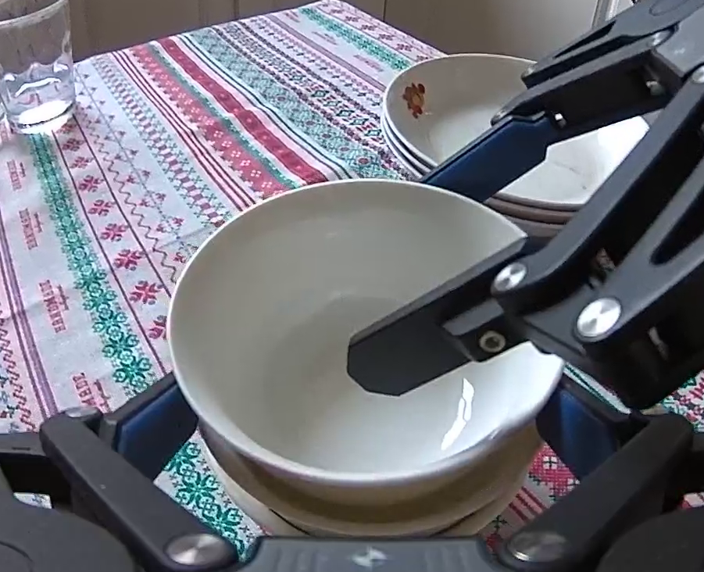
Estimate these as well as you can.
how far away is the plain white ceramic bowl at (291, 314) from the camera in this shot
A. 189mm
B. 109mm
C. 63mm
A
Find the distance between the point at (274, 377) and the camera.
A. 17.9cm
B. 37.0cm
A
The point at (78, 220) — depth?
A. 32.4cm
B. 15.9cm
A
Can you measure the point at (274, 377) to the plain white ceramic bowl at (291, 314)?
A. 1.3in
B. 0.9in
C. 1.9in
B
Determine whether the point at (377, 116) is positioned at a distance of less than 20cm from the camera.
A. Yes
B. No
B
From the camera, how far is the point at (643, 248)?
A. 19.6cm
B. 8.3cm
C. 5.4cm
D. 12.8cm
B
